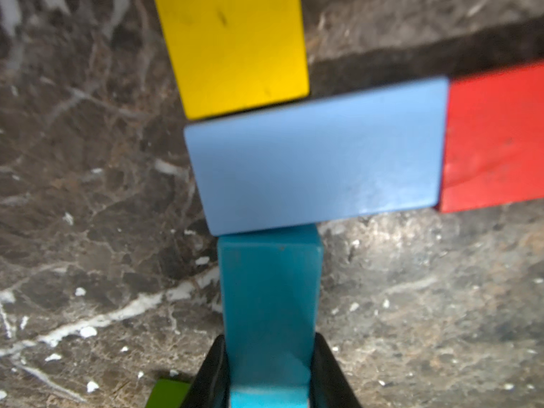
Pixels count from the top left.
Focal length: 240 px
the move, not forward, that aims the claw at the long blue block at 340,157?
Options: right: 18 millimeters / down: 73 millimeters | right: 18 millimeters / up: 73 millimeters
right: 18 millimeters / up: 73 millimeters
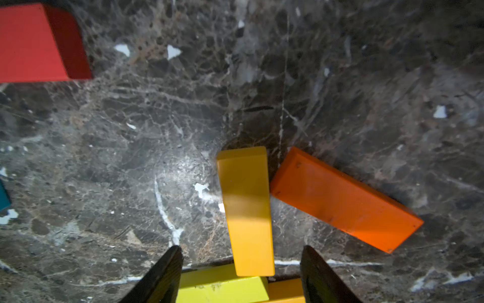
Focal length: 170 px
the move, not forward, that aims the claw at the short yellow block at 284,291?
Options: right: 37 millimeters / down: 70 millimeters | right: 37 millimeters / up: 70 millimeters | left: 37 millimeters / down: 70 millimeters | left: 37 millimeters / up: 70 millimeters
right: 37 millimeters / down: 70 millimeters
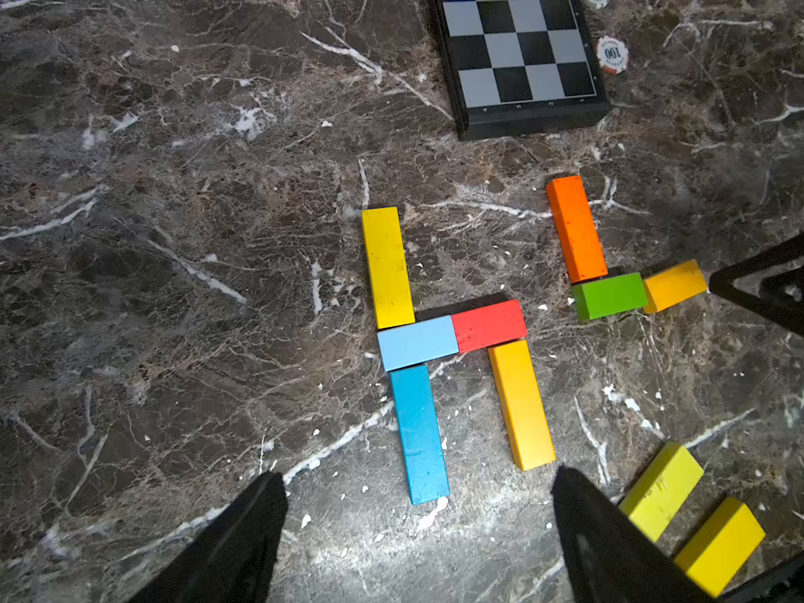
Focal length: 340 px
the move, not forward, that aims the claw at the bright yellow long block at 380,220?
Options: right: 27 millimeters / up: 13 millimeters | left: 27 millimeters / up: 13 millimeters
left: 27 millimeters / up: 13 millimeters
